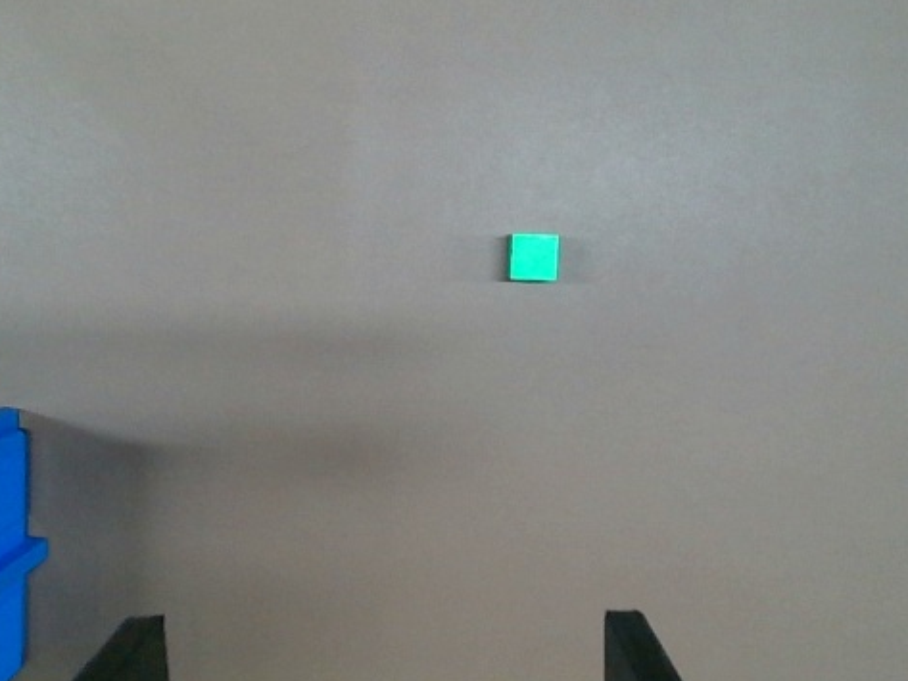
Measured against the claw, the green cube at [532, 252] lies right.
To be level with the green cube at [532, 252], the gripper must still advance 41.0 centimeters.
